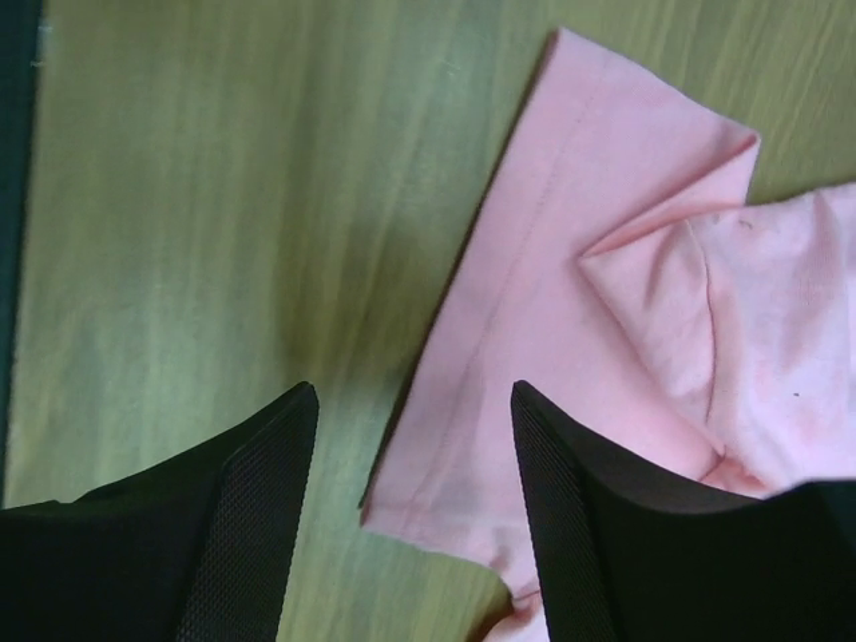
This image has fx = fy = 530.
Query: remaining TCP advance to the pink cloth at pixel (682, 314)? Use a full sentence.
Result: For the fingertips to be even with the pink cloth at pixel (682, 314), the arm must advance 1.4in.
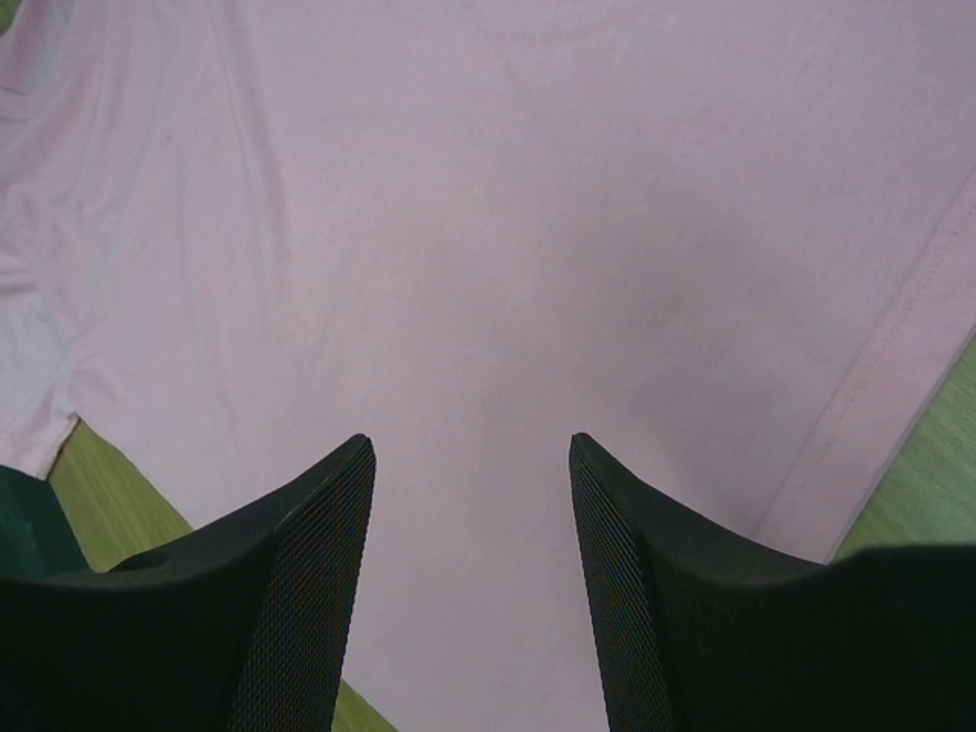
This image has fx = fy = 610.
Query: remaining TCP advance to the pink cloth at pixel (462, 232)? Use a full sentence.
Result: For the fingertips to be even with the pink cloth at pixel (462, 232), the arm must advance 5.2in.
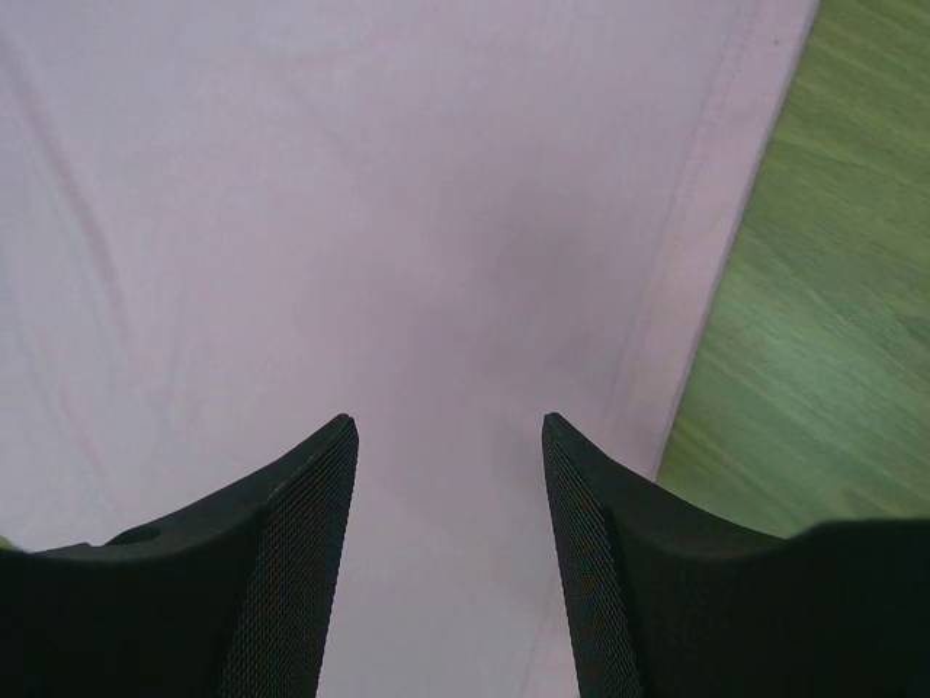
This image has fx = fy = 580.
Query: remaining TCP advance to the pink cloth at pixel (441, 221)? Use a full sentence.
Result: For the fingertips to be even with the pink cloth at pixel (441, 221), the arm must advance 4.4in.
